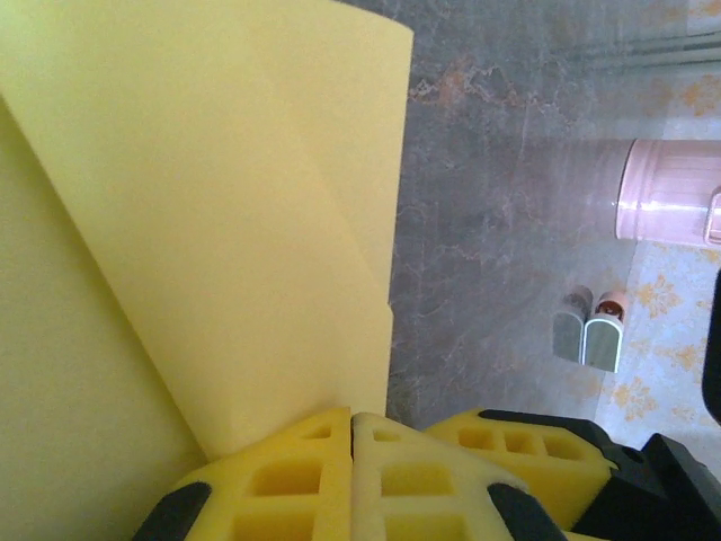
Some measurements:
Of the surface at (491,122) and the surface at (211,80), nearest the camera position is the surface at (211,80).
The camera's distance to the surface at (217,318) comes out to 3 in.
The scene depth at the surface at (544,222) is 8 in.
